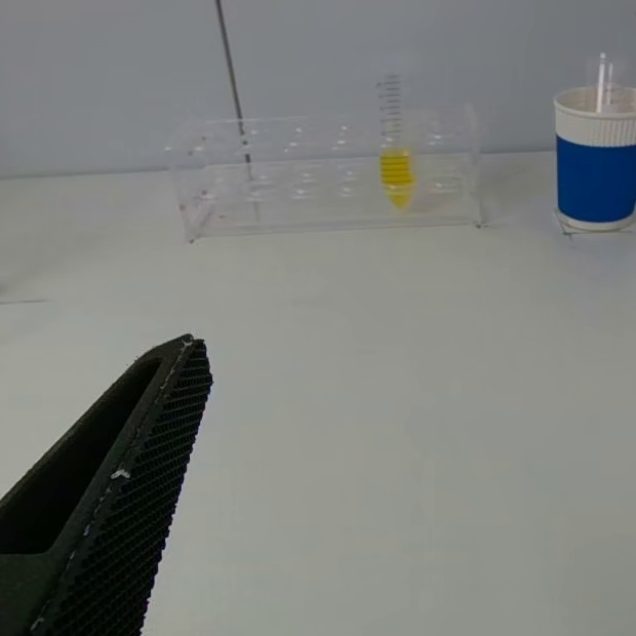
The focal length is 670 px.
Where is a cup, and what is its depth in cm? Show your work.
Position in the image: (605, 129)
Edge pixels: (609, 91), (609, 230)
Size in pixels = 230 − 91 = 139 px
Real size ≈ 10.4 cm
Distance = focal length × real size / size in pixels = 670 × 10.4 / 139 = 50.1 cm
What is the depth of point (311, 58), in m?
0.619
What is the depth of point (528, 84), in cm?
63.9
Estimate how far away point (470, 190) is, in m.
0.542
